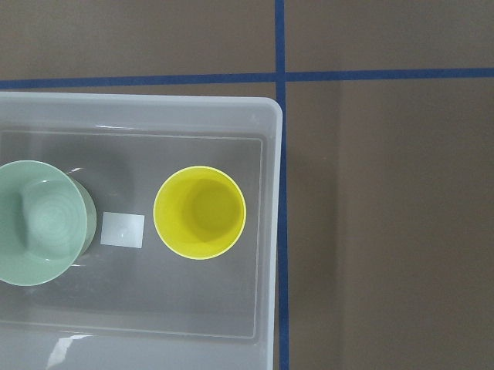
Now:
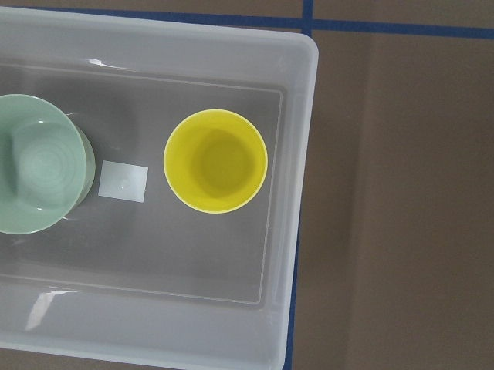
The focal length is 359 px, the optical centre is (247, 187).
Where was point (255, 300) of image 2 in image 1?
[250, 334]
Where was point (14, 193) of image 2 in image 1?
[24, 246]
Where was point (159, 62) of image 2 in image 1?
[149, 122]
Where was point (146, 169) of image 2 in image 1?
[143, 217]
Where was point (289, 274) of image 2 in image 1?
[270, 312]
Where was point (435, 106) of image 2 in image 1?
[405, 142]
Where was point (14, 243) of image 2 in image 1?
[26, 292]
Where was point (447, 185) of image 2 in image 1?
[422, 215]
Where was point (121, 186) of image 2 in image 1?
[121, 235]
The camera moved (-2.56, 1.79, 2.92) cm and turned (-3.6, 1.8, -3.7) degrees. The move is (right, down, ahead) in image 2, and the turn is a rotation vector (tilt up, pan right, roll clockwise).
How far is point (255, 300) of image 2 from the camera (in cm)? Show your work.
Match in image 1: (250, 334)
Lens distortion: small
Without the rotation = (250, 334) rotated by (3.6, -1.8, 3.7) degrees = (230, 308)
Shift in x = 230 − 255 = -25 px
Pixels from centre = 230 − 247 = -17 px
Depth = (focal length × move right − pixels from centre × move ahead) ÷ shift = (359 × (-2.56) − (-17) × 2.92) ÷ (-25) = (-919.04 − (-49.64)) ÷ (-25) = -869.4 ÷ (-25) = 34.8 cm
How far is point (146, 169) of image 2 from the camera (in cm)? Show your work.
Match in image 1: (143, 217)
Lens distortion: small
Without the rotation = (143, 217) rotated by (3.6, -1.8, 3.7) degrees = (130, 187)
Shift in y = 187 − 169 = 18 px
Pixels from centre = 187 − 187 = 0 px
Depth = (focal length × move down − pixels from centre × move ahead) ÷ shift = (359 × 1.79 − 0 × 2.92) ÷ 18 = (642.61 − 0) ÷ 18 = 642.61 ÷ 18 = 35.7 cm
